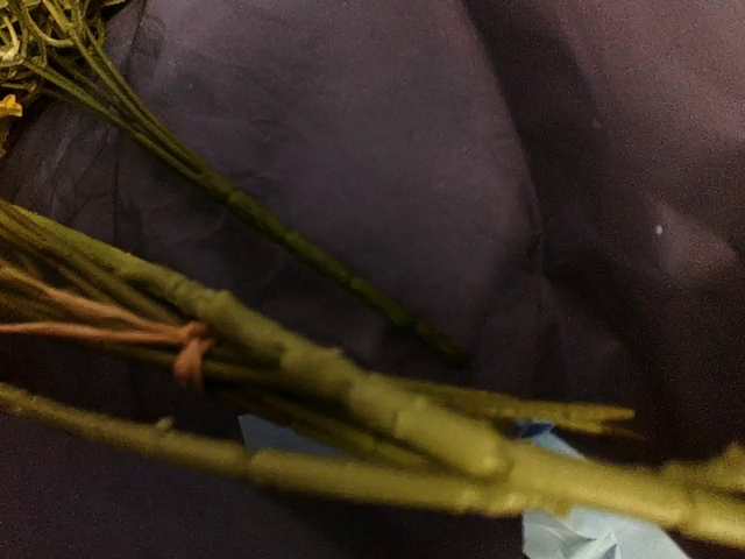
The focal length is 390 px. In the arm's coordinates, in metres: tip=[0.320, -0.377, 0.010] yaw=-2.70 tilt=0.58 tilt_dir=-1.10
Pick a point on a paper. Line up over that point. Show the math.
Paper: pixel (408, 151)
Spot straight below the gripper: (386, 493)
Gap right in the picture ~ 0.006 m
Gap up in the picture ~ 0.092 m
Picture right, in the arm's axes = (cos(yaw), sin(yaw)) = (cos(-2.70), sin(-2.70)) = (-0.904, -0.427)
Picture up, in the arm's axes = (-sin(yaw), cos(yaw)) = (0.427, -0.904)
Move = gap right * picture right + gap up * picture up = 0.006 * (-0.904, -0.427) + 0.092 * (0.427, -0.904) = (0.034, -0.086) m
Goal = tip + move = (0.320, -0.377) + (0.034, -0.086) = (0.354, -0.463) m
Length of the move = sqrt(0.034**2 + (-0.086)**2) = 0.092 m
Lined up to begin with (within 0.02 m)? 0.092 >= 0.02, so no
